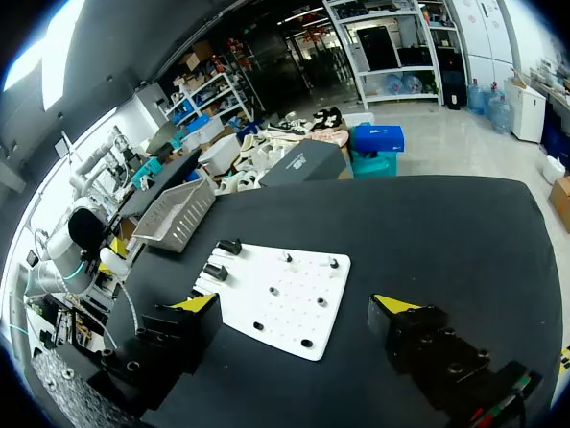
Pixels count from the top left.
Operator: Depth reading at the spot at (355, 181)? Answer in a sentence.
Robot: The spot at (355, 181) sits 39.9 cm from the camera.
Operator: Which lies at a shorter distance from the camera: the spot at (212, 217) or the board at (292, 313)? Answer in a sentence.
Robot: Of the board at (292, 313) and the spot at (212, 217), the one nearer the lens is the board at (292, 313).
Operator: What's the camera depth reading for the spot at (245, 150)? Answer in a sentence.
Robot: The distance between the lens and the spot at (245, 150) is 116.5 cm.
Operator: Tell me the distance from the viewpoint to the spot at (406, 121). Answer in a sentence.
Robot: The camera sees the spot at (406, 121) at a depth of 190.2 cm.
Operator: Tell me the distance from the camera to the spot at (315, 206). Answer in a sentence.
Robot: The spot at (315, 206) sits 40.0 cm from the camera.
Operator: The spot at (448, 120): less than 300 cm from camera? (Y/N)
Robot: Y
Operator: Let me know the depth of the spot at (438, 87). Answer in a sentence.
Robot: The distance from the camera to the spot at (438, 87) is 172.5 cm.
